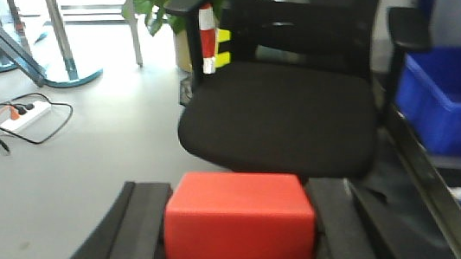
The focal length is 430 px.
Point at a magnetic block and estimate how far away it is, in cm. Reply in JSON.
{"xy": [240, 228], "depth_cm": 8.7}
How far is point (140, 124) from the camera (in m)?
1.84
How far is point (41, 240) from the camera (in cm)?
133.9
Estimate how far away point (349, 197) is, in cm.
9.5
